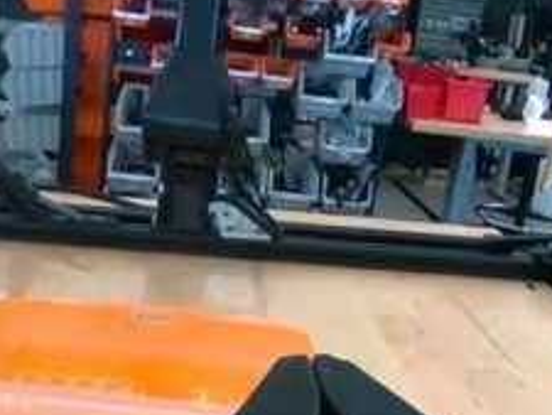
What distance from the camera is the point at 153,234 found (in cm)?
73.9

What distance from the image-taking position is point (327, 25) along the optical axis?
2184 mm

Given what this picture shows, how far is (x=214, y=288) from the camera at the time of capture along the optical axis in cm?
67.4

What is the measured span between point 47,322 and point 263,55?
1.779 m

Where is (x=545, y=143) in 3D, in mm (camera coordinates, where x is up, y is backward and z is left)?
(176, -2286, -753)

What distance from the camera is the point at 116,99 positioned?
7.595 ft

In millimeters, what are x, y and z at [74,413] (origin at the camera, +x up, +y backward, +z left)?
(-107, -402, 104)

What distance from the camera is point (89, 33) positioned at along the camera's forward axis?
92.52 inches

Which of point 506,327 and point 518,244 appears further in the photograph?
point 518,244

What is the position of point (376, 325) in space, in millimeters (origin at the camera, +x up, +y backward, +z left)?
(-95, -638, -79)

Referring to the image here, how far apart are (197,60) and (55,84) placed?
188.8 cm

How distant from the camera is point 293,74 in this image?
7.267 feet

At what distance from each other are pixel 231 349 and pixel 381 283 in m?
0.240

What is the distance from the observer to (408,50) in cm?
226.7

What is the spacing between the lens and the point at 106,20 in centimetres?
232.0

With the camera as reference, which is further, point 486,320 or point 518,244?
point 518,244

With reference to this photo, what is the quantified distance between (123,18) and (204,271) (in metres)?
1.684

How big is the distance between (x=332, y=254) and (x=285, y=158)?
1547 mm

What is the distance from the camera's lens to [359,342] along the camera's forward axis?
603mm

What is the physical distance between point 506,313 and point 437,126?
1.625 metres
